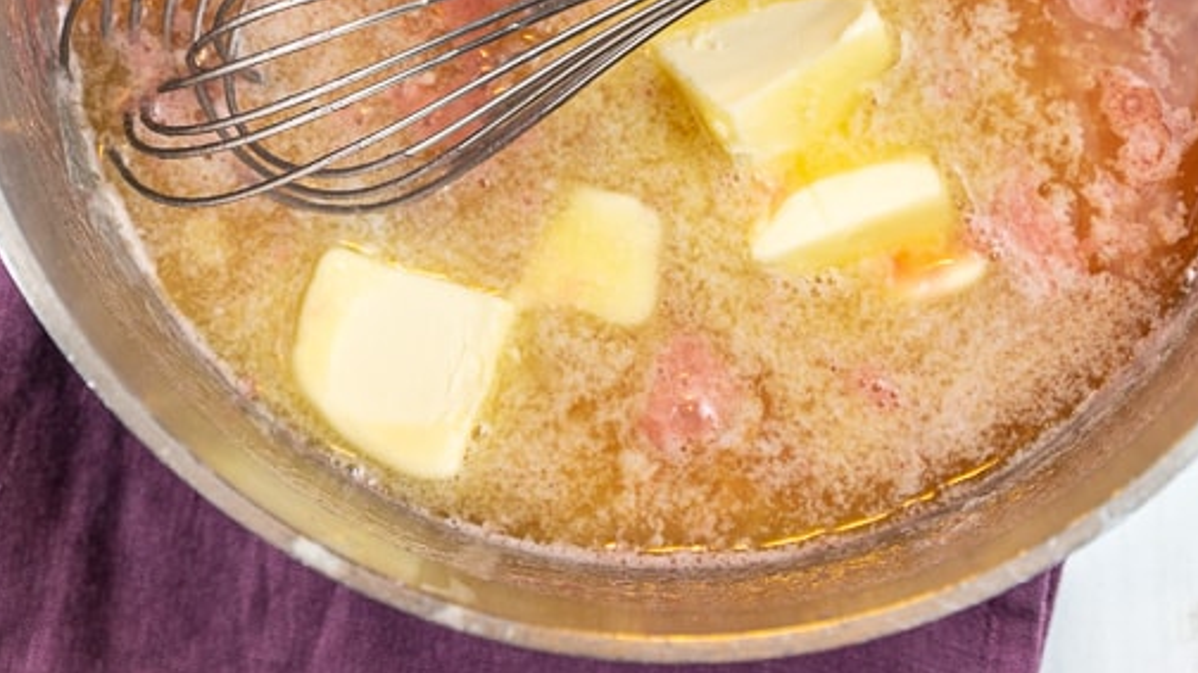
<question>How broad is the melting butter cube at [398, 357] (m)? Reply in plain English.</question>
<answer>The melting butter cube at [398, 357]: about 0.029 meters.</answer>
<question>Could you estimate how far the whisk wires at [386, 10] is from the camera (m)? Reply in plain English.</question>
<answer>It's roughly 0.426 meters from the lens.</answer>
